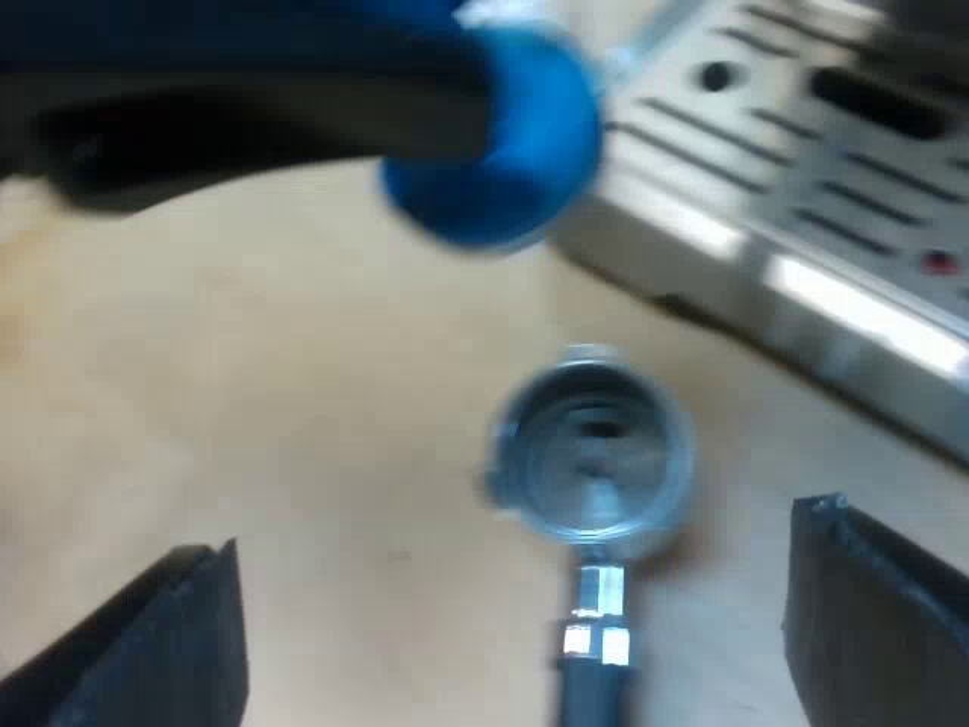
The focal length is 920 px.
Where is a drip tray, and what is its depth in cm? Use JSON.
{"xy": [782, 190], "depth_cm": 32.3}
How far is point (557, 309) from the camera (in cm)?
38.8
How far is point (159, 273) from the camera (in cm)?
45.4
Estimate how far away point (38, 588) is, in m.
0.372
